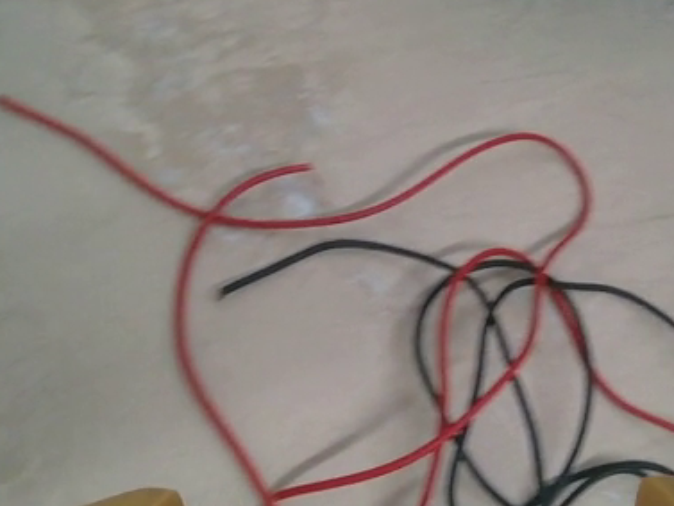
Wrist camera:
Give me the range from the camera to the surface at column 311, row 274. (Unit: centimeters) About 27.9 cm.
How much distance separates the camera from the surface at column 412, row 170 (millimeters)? About 307 mm.
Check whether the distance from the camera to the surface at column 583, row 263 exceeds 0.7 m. No.
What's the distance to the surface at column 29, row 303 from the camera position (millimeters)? About 251 mm.
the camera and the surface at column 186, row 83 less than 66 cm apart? Yes.
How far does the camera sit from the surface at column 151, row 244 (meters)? About 0.269 m.
